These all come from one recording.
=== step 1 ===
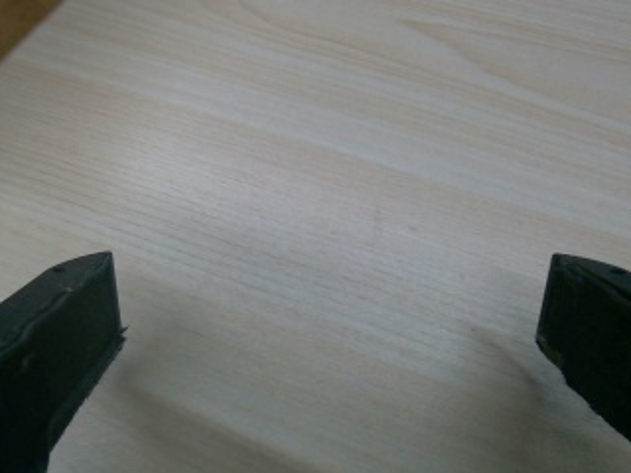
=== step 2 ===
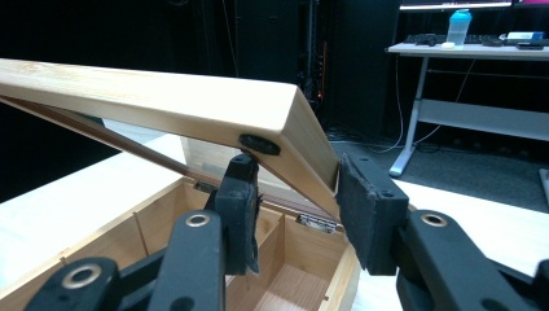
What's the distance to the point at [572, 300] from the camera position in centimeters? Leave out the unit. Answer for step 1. 8.0
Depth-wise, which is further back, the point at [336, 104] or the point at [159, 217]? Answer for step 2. point at [336, 104]
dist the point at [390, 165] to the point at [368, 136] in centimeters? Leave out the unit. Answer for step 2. 37.4
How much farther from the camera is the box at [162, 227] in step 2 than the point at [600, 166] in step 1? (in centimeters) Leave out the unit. 18.3
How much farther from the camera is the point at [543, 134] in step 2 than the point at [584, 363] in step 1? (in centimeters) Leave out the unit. 142.6
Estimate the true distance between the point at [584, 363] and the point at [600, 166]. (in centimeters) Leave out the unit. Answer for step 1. 8.4
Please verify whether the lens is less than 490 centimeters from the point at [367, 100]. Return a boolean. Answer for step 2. True
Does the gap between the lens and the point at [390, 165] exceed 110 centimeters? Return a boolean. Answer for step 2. True
